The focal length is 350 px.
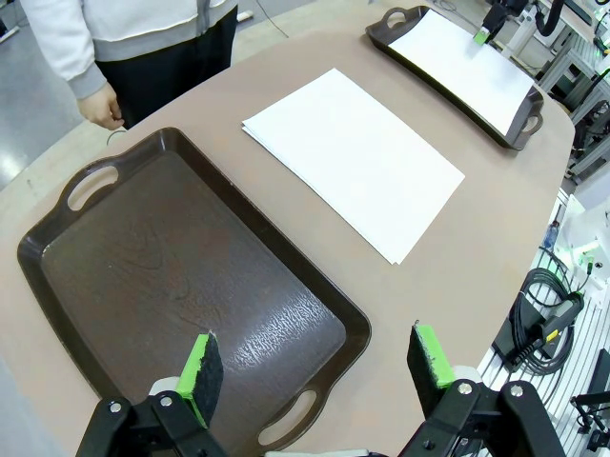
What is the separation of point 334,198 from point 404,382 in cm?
25.9

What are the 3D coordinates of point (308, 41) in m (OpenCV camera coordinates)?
(0.007, -0.369, 0.593)

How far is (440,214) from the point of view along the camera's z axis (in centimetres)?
48.9

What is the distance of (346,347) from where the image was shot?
0.386m

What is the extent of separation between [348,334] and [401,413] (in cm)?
12.4

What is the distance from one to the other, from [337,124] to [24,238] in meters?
0.489

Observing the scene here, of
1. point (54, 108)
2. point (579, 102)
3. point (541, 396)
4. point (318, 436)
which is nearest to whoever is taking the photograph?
point (318, 436)

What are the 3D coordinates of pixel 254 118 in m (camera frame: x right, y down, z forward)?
(-0.075, -0.173, 0.498)

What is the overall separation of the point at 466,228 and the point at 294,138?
0.293 metres

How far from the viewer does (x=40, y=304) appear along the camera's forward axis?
0.320 m

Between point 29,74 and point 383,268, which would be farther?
point 29,74

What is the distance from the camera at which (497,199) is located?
522mm

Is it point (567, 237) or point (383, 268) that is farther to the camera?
point (567, 237)

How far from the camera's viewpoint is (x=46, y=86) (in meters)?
1.454

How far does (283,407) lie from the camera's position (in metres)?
0.353

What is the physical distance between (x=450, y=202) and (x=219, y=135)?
362 millimetres

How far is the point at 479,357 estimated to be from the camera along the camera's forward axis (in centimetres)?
41.5

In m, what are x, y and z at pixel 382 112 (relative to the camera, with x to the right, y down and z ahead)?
(0.131, -0.203, 0.547)

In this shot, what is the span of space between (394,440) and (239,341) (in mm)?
225

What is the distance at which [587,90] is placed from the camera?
1.472 meters

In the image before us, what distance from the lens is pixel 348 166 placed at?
1.615ft

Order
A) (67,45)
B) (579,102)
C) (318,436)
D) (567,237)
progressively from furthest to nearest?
(579,102) → (567,237) → (67,45) → (318,436)

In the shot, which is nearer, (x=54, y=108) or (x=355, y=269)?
(x=355, y=269)
